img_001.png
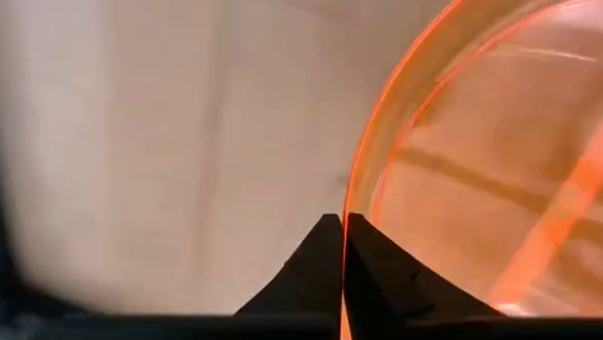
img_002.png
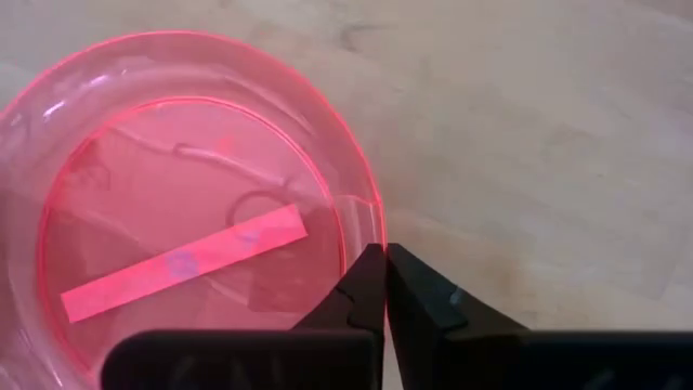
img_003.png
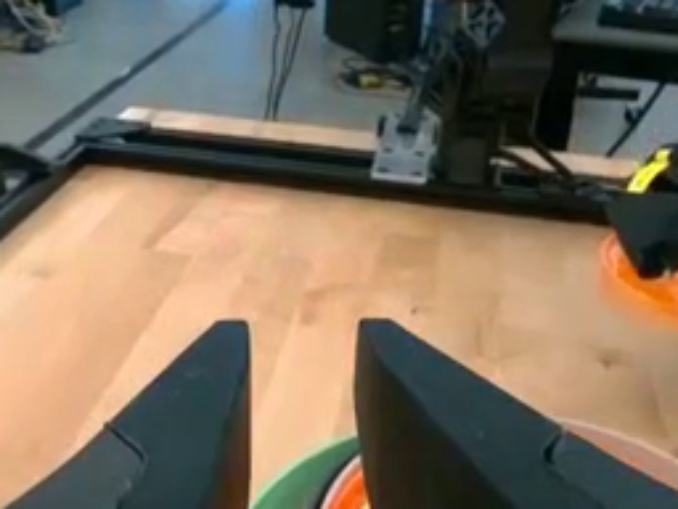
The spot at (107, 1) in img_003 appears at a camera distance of 202.8 inches.
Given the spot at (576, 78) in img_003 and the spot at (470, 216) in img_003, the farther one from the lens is the spot at (576, 78) in img_003.
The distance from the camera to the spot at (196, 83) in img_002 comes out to 5.0 inches.
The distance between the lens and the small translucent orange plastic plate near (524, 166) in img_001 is 5.8 inches.
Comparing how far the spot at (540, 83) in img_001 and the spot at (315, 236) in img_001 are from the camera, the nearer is the spot at (315, 236) in img_001.
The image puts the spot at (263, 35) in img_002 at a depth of 5.0 inches.
